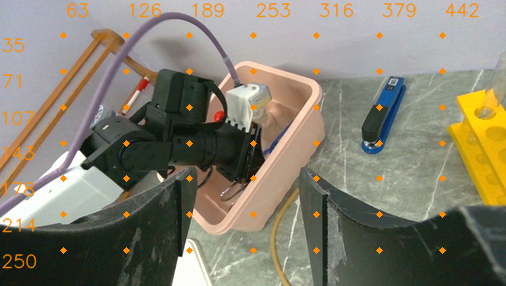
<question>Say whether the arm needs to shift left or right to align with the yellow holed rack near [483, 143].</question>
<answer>right</answer>
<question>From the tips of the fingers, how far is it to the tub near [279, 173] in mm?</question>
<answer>291</answer>
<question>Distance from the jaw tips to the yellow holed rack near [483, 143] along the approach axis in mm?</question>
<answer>123</answer>
